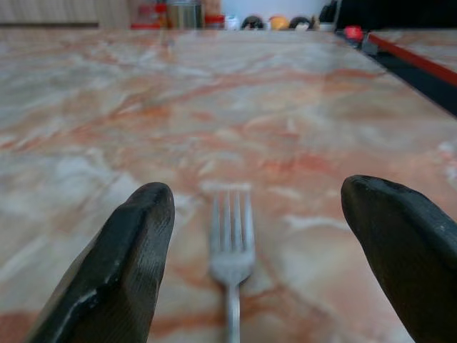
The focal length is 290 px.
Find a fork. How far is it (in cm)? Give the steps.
Pixel: (230, 246)
Edges: (209, 263), (254, 263)
Size in the image = 254 - 209 = 45 px
Real size: about 2.3 cm
Distance = focal length * real size / size in the image = 290 * 2.3 / 45 = 14.8 cm
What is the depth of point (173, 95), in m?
0.359
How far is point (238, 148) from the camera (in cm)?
25.2
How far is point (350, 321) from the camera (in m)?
0.128
